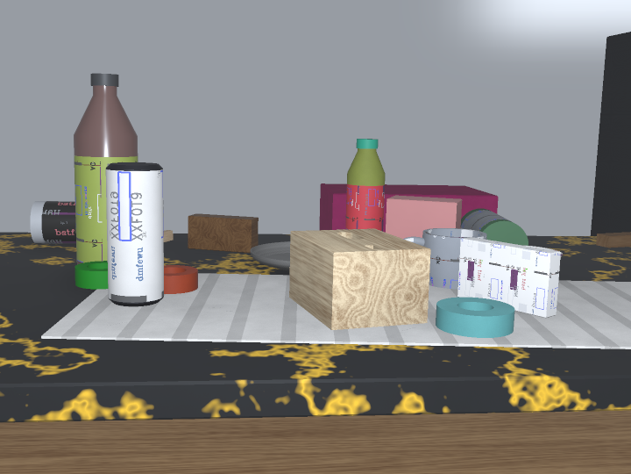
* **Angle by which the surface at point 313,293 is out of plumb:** 0 deg
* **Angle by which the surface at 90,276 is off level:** 90 deg
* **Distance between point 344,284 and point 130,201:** 21.5cm
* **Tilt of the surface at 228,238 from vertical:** 0 deg
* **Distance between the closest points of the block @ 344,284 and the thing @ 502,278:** 7.8cm
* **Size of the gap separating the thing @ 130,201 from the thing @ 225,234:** 27.0cm
